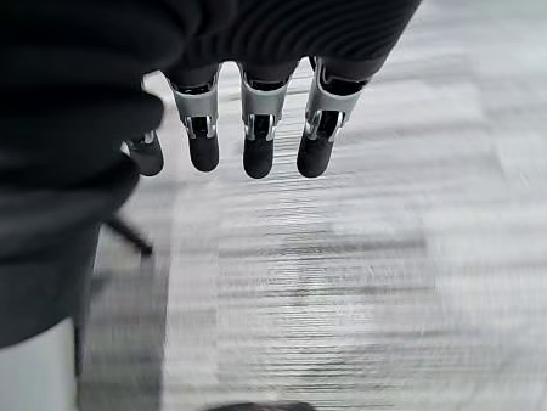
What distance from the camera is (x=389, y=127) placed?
67.6cm

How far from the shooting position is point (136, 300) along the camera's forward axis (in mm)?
582

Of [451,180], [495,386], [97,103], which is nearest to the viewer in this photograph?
[97,103]

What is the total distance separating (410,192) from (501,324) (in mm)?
218

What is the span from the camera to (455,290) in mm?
573

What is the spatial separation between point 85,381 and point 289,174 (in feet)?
1.49

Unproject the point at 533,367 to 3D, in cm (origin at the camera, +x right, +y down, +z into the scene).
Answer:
(33.5, 21.3, 53.3)

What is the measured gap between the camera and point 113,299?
584 mm

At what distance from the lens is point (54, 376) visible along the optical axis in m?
0.08

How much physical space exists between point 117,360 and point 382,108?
0.59m

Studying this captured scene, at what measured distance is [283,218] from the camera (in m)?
0.62

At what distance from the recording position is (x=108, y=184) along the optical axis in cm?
6.5

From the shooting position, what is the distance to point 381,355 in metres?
0.54

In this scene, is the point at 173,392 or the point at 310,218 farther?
the point at 310,218

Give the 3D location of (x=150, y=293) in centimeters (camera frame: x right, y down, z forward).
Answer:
(-19.6, 14.1, 58.6)

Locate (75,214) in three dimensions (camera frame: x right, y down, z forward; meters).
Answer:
(-0.033, 0.001, 0.061)

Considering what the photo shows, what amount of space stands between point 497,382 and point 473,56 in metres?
0.52

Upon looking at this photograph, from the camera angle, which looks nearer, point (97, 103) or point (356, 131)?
point (97, 103)

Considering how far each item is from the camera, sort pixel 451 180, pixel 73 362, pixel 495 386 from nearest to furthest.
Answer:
1. pixel 73 362
2. pixel 495 386
3. pixel 451 180

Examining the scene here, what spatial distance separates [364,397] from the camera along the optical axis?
52.4 cm

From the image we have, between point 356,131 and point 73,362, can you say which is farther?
point 356,131

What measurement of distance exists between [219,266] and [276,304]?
0.11 metres

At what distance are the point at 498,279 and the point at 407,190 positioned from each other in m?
0.17
